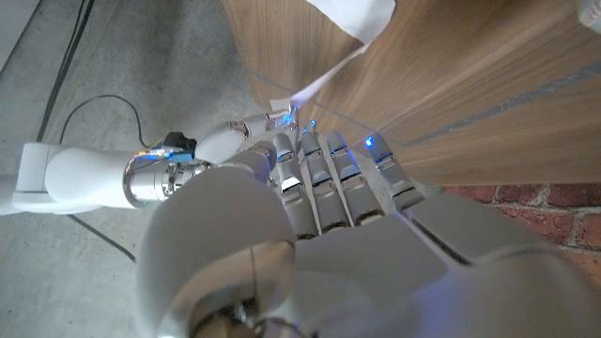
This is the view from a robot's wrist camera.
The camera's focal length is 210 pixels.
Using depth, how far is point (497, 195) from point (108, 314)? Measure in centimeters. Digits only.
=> 121.1
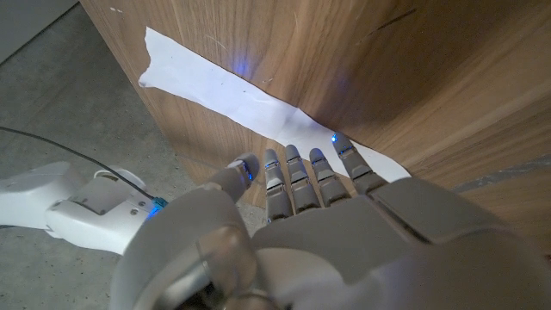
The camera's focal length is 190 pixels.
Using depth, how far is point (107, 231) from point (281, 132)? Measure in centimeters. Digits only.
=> 24.0
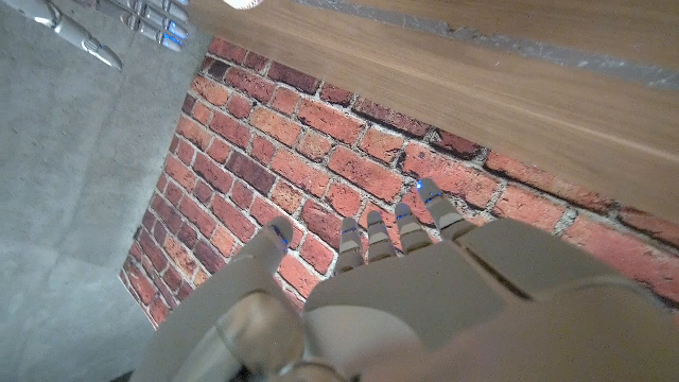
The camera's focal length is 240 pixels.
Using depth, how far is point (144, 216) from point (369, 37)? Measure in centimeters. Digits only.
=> 97.8
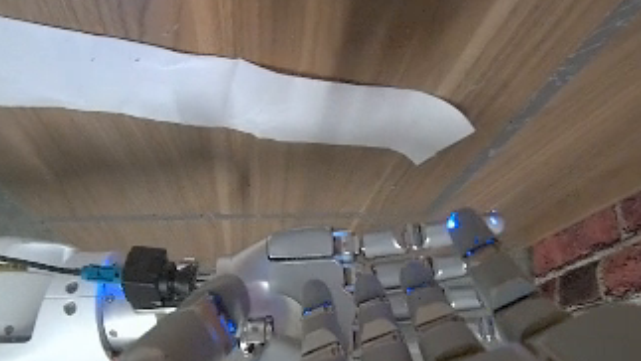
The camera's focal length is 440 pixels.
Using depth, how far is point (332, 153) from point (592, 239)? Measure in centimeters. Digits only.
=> 43.6
